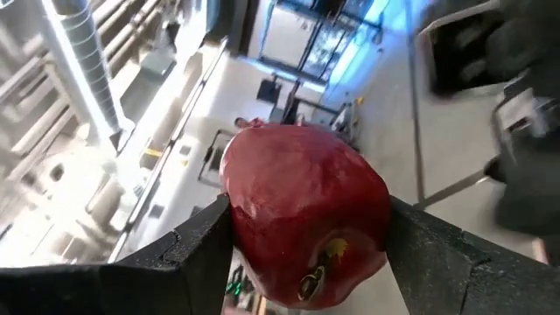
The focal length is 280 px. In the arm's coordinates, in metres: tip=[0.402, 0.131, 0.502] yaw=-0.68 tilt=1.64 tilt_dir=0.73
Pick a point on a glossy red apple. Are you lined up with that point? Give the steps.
Glossy red apple: pixel (306, 222)
Where the gripper would land if lowered vertically: (308, 209)
Offset right in the picture ≈ 0.004 m
Offset up in the picture ≈ -0.025 m
Picture right, in the arm's axes = (cos(yaw), sin(yaw)) = (cos(-0.68), sin(-0.68)) = (0.778, -0.629)
Picture up, in the arm's axes = (-sin(yaw), cos(yaw)) = (0.629, 0.778)
Move = offset right × picture right + offset up × picture up = 0.004 × (0.778, -0.629) + (-0.025) × (0.629, 0.778) = (-0.013, -0.022) m
Goal = tip + move = (0.402, 0.131) + (-0.013, -0.022) = (0.389, 0.109) m
Length of the move = √((-0.013)² + (-0.022)²) = 0.026 m
Lined up (within 0.02 m)? 0.026 ≥ 0.02, so no
